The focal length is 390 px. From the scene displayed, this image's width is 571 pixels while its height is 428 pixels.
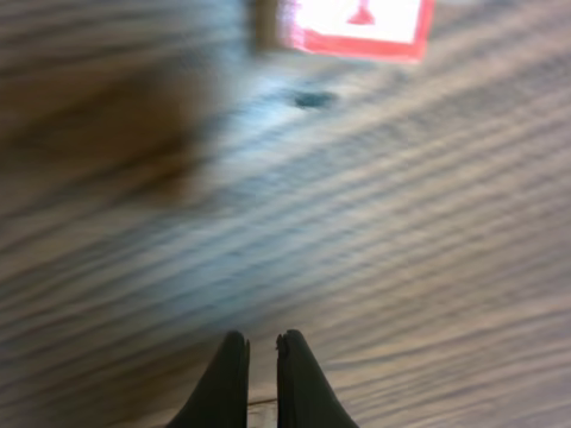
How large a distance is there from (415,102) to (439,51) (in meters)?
0.016

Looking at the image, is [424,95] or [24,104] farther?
[424,95]

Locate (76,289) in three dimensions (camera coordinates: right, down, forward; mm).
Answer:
(-66, 24, 116)

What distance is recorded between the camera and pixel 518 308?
0.553 feet

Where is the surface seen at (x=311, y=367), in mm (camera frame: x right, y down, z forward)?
(5, 29, 74)

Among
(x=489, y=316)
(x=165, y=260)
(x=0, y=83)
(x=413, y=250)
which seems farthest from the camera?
(x=489, y=316)

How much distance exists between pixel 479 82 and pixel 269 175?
0.074 meters

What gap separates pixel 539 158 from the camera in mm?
144

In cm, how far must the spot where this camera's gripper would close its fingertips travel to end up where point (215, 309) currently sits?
4.0

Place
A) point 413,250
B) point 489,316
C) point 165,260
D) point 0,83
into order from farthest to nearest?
point 489,316
point 413,250
point 165,260
point 0,83

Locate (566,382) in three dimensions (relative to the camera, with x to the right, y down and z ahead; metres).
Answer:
(0.136, 0.081, 0.195)

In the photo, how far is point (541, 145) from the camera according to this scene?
143mm

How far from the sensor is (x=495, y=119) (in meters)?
0.134

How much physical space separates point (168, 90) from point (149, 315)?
0.237ft

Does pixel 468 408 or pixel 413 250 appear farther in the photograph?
pixel 468 408

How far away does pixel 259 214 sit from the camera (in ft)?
0.405

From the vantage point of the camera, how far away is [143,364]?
131 mm

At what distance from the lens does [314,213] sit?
128 mm

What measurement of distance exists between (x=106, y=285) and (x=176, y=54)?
73mm

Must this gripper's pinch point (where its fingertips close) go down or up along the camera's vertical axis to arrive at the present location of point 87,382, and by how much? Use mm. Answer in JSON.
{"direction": "down", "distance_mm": 24}

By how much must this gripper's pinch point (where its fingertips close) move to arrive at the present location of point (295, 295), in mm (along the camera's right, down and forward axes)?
(11, -5, 43)

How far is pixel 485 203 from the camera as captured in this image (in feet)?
0.476

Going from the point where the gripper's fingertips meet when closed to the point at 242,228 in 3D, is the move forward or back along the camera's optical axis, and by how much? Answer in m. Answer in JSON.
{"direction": "forward", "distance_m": 0.029}

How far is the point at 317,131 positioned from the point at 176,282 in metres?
0.066

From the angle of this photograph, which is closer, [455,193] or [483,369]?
[455,193]

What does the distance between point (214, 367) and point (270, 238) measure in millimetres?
59

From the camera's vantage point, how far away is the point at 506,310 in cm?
16.7
